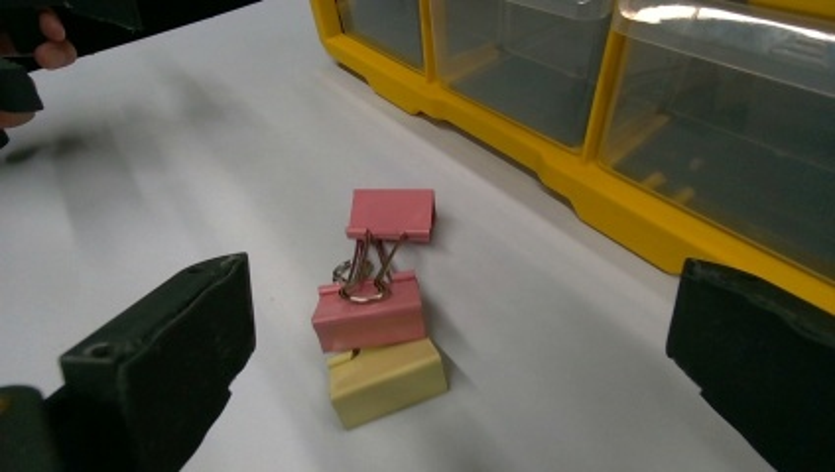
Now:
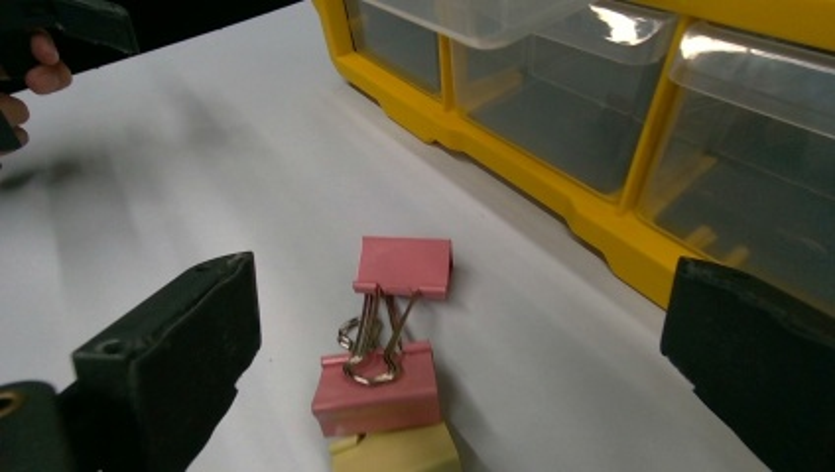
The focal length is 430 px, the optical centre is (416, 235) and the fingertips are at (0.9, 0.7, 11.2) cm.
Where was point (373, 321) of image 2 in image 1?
[363, 261]
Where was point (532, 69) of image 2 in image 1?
[508, 46]
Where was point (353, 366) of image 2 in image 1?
[348, 289]
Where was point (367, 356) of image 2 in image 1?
[359, 283]
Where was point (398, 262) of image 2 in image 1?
[386, 210]
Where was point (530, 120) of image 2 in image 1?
[504, 86]
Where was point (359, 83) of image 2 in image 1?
[348, 62]
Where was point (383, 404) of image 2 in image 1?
[374, 317]
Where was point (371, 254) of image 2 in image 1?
[361, 204]
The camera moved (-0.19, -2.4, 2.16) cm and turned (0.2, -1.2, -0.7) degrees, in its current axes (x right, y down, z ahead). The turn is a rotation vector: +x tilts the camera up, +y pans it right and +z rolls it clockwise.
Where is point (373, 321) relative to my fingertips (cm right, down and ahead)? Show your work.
In image 1: (363, 261)
Lens distortion: small
With the camera's turn undone = (363, 261) rotated by (-0.2, 1.2, 0.7) degrees = (372, 262)
Parallax in y = 262 − 321 = -59 px
Pixels from centre = 262 − 235 = 27 px
Depth = (focal length × move down − pixels from centre × move ahead) ÷ parallax = (430 × (-2.4) − 27 × 2.16) ÷ (-59) = (-1032 − 58.32) ÷ (-59) = -1090.32 ÷ (-59) = 18.5 cm
Right of the camera = (x − centre x) × depth ÷ focal length = (373 − 416) × 18.5 ÷ 430 = -1.9 cm
Down from the camera = (y − centre y) × depth ÷ focal length = (321 − 235) × 18.5 ÷ 430 = 3.7 cm
Offset = (right, down, depth) − fingertips = (-1.9, 3.7, 18.5) − (0.9, 0.7, 11.2) = (-2.8, 3.0, 7.3) cm
Between the fingers? no
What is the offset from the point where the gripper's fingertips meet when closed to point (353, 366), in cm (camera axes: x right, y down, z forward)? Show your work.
In image 1: (348, 289)
Lens distortion: small
With the camera's turn undone = (348, 289) rotated by (-0.2, 1.2, 0.7) degrees = (357, 290)
Parallax in y = 290 − 366 = -76 px
Pixels from centre = 290 − 235 = 55 px
Depth = (focal length × move down − pixels from centre × move ahead) ÷ parallax = (430 × (-2.4) − 55 × 2.16) ÷ (-76) = (-1032 − 118.8) ÷ (-76) = -1150.8 ÷ (-76) = 15.1 cm
Right of the camera = (x − centre x) × depth ÷ focal length = (353 − 416) × 15.1 ÷ 430 = -2.2 cm
Down from the camera = (y − centre y) × depth ÷ focal length = (366 − 235) × 15.1 ÷ 430 = 4.6 cm
Offset = (right, down, depth) − fingertips = (-2.2, 4.6, 15.1) − (0.9, 0.7, 11.2) = (-3.1, 3.9, 3.9) cm
Between the fingers? no
